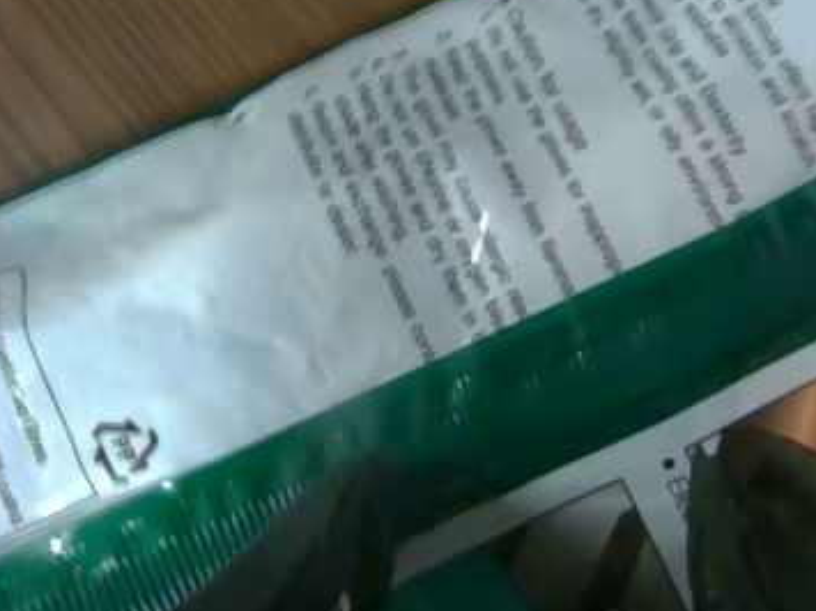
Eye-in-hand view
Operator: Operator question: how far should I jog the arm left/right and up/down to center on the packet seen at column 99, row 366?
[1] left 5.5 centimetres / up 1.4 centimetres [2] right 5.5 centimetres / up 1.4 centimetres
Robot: [1]
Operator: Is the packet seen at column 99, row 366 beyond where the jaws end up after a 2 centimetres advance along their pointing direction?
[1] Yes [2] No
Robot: [2]
